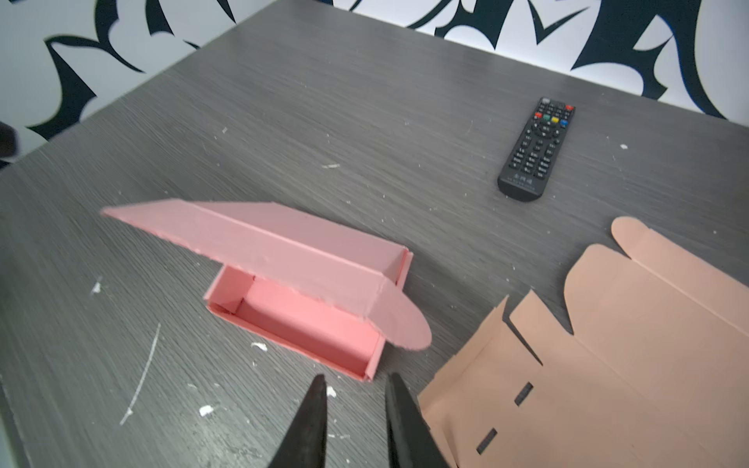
In a straight line, is the remote within 8 in of where the gripper's fingertips are? Answer yes or no.
No

which way from the cardboard at column 638, row 397 are the jaws in the image, right or left?
Left

I need the image direction: is the cardboard at column 638, row 397 up or down from the remote in this shot?
Down

